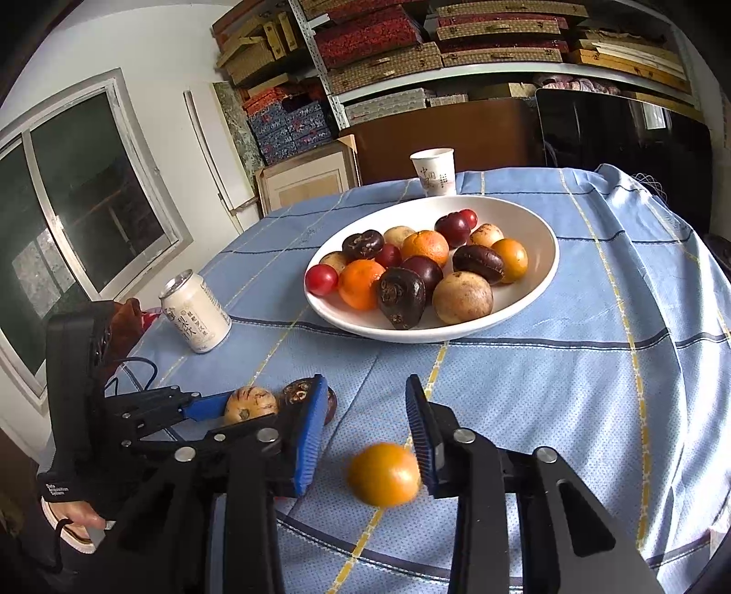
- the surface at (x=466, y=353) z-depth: 19.9 centimetres
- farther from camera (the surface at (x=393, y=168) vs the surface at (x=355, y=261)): the surface at (x=393, y=168)
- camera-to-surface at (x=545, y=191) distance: 37.4 centimetres
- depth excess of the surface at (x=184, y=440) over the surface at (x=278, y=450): 13.2 centimetres
